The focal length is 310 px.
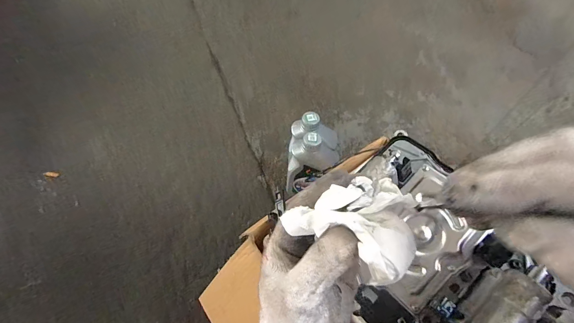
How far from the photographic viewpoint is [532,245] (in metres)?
0.129

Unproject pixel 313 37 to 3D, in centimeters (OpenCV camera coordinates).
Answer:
(10.8, -49.8, 122.7)

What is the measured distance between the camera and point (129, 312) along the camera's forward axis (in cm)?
63.9

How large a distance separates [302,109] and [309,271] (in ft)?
2.796

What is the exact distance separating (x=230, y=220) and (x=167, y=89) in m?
0.556

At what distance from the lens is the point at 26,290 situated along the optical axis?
28.71 inches

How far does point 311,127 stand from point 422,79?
0.633 metres

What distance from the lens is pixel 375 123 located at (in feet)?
3.159

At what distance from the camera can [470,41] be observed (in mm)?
1228

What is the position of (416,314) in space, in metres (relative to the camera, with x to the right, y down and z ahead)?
(0.124, 0.146, 0.293)

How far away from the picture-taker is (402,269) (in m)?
0.188

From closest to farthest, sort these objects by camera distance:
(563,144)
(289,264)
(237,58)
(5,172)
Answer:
(563,144), (289,264), (5,172), (237,58)

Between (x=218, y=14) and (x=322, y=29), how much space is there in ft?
1.449

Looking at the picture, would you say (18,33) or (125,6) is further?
(125,6)

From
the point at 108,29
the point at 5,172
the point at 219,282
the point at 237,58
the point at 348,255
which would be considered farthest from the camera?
the point at 108,29

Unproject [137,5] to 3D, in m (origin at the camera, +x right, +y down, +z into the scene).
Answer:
(-0.664, -0.692, 1.357)

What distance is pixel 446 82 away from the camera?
1.096 meters

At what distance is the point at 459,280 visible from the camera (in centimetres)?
29.3

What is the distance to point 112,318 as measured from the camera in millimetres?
625

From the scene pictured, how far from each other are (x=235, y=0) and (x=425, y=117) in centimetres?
94.0

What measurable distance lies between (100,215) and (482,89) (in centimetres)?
125.8

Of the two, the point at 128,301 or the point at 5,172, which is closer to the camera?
the point at 128,301

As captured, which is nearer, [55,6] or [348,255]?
[348,255]
